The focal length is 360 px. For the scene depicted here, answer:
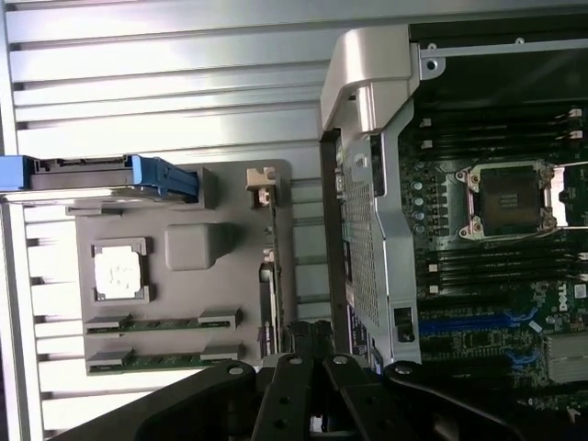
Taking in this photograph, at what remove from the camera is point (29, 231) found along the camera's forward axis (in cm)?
36.9

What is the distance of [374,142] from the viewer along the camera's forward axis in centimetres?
21.7

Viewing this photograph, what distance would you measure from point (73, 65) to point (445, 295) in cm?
44.0

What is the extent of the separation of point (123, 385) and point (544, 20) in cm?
45.6

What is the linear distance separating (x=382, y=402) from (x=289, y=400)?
0.070 ft

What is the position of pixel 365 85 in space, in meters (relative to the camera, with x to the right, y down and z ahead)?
(0.041, -0.080, 0.207)

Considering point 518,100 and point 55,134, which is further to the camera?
point 55,134

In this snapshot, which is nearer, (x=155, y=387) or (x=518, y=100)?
(x=518, y=100)

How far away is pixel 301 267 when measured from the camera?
0.371m

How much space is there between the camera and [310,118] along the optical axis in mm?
370

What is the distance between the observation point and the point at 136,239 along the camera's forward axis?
13.76 inches

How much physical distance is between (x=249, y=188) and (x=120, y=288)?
0.613ft

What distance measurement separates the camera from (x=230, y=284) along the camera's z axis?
36.2cm

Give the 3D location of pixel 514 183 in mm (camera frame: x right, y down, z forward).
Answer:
(217, -41, 351)

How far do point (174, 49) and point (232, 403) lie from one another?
0.369 metres

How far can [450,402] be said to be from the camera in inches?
3.46

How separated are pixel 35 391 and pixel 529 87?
554mm

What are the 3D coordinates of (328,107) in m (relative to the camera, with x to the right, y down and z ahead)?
(0.027, -0.088, 0.270)

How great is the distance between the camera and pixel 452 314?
1.159 feet

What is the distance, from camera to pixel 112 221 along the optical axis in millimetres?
360
